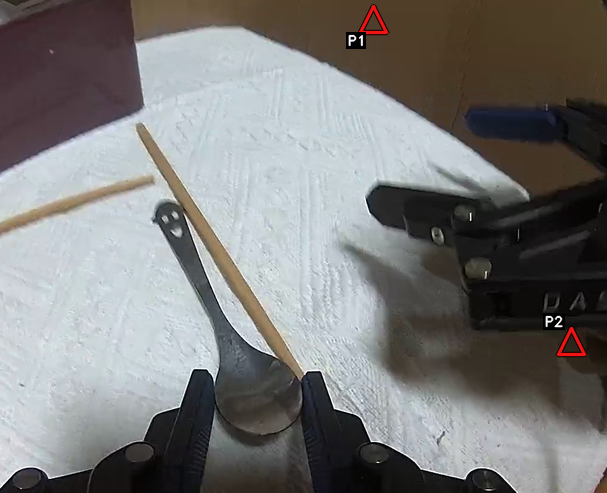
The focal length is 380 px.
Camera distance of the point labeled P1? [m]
around 0.554 meters
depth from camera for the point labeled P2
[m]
around 0.160 meters
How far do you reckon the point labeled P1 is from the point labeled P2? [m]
around 0.585 meters
